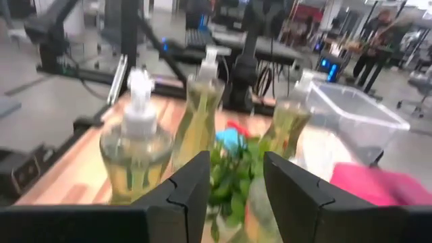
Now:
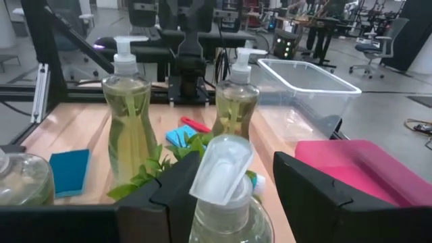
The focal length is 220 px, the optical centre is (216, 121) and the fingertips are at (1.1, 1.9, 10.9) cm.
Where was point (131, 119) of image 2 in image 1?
[201, 114]
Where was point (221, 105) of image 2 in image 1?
[279, 116]
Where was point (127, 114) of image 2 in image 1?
[198, 110]
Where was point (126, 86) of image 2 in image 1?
[205, 87]
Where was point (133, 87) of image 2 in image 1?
[210, 88]
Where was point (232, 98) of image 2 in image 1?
[289, 111]
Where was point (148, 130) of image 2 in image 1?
[211, 126]
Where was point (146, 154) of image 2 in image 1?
[204, 147]
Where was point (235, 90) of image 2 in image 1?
[293, 105]
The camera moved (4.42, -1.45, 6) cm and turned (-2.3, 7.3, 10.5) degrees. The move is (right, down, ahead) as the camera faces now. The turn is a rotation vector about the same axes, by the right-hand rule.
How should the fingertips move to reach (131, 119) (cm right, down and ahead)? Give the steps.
Match in image 1: (201, 114)
Lens distortion: small
With the camera's turn undone = (201, 114) rotated by (2.3, -7.3, -10.5) degrees = (171, 110)
Shift in x = 171 − 131 = 40 px
Pixels from centre = 171 − 216 = -45 px
Depth = (focal length × move right − pixels from centre × move ahead) / shift = (220 × 4.42 − (-45) × 6) / 40 = (972.4 − (-270)) / 40 = 1242.4 / 40 = 31.1 cm
Right of the camera = (x − centre x) × depth / focal length = (131 − 216) × 31.1 / 220 = -12.0 cm
Down from the camera = (y − centre y) × depth / focal length = (119 − 121) × 31.1 / 220 = -0.3 cm
From the fingertips = (right, down, depth) − fingertips = (-12.0, -0.3, 31.1) − (1.1, 1.9, 10.9) = (-13.1, -2.2, 20.2) cm
Is that point where the fingertips would close? no
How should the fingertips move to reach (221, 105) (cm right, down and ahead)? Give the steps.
Match in image 1: (279, 116)
Lens distortion: small
With the camera's turn undone = (279, 116) rotated by (2.3, -7.3, -10.5) degrees = (247, 99)
Shift in x = 247 − 221 = 26 px
Pixels from centre = 247 − 216 = 31 px
Depth = (focal length × move right − pixels from centre × move ahead) / shift = (220 × 4.42 − 31 × 6) / 26 = (972.4 − 186) / 26 = 786.4 / 26 = 30.2 cm
Right of the camera = (x − centre x) × depth / focal length = (221 − 216) × 30.2 / 220 = 0.7 cm
Down from the camera = (y − centre y) × depth / focal length = (105 − 121) × 30.2 / 220 = -2.2 cm
From the fingertips = (right, down, depth) − fingertips = (0.7, -2.2, 30.2) − (1.1, 1.9, 10.9) = (-0.4, -4.1, 19.3) cm
Is that point where the fingertips would close? no
